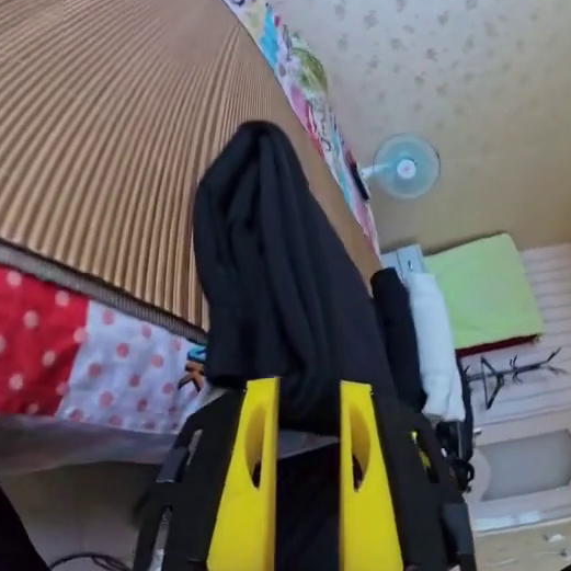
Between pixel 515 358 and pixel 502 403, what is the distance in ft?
1.029

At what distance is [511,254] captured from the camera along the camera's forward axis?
5.803 ft

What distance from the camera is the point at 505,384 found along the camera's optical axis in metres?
1.581

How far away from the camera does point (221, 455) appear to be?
0.077m

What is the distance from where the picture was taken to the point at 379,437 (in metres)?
0.083

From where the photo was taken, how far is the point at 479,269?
6.012ft

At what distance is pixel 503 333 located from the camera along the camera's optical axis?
5.244ft

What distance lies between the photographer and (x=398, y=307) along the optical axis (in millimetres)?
507

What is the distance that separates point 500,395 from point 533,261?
3.472 ft

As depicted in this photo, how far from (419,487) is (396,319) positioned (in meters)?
0.458

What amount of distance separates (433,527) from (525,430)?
81.28 inches

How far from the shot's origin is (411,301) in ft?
1.700

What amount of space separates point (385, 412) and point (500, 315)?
2023mm

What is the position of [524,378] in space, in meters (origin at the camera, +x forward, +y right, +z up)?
(1.542, 1.523, -0.484)

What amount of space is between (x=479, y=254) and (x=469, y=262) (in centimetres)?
9.4

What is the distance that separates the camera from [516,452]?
1329 mm

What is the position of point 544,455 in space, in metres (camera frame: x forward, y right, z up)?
(1.240, 1.570, -0.890)

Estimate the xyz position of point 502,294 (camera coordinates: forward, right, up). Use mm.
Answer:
(1694, 1358, 33)
